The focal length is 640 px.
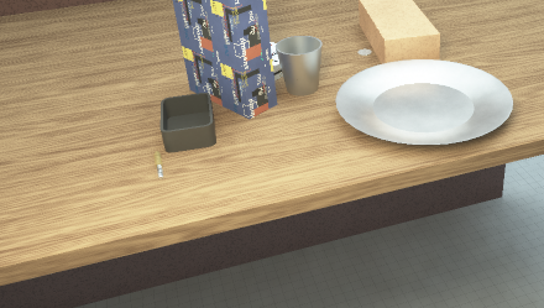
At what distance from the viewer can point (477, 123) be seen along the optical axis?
89.6 cm

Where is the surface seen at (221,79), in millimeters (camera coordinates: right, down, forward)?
(-75, -115, 1000)

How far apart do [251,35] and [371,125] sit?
0.217 metres

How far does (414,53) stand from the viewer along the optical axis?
3.521ft

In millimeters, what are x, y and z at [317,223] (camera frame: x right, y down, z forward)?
(141, 213, 1986)

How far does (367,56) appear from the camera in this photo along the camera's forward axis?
1.140m

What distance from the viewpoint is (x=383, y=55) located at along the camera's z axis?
1.078 metres

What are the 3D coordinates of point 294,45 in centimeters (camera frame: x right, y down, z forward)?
(3.8, -18.0, 105.2)

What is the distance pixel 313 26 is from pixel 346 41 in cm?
10.4

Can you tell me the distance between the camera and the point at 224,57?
38.03 inches

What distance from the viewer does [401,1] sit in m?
1.195

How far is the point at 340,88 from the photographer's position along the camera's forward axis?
1005mm

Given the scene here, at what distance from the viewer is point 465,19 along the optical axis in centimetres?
124.3

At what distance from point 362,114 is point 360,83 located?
92mm

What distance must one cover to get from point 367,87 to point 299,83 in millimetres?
110

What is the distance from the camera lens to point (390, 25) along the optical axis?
3.625 feet
